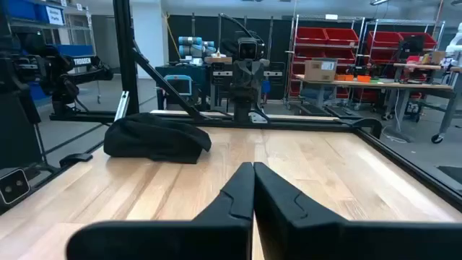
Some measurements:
Question: I need the length of the cloth @ (141, 136). Reply in plain English.
Answer: Best guess, 237 mm.

Question: To grasp the cloth @ (141, 136), what opening width is needed? Reply in plain English.
Answer: My estimate is 101 mm.

Question: the depth at the cloth @ (141, 136)? Reply in plain English.
Answer: 513 mm.

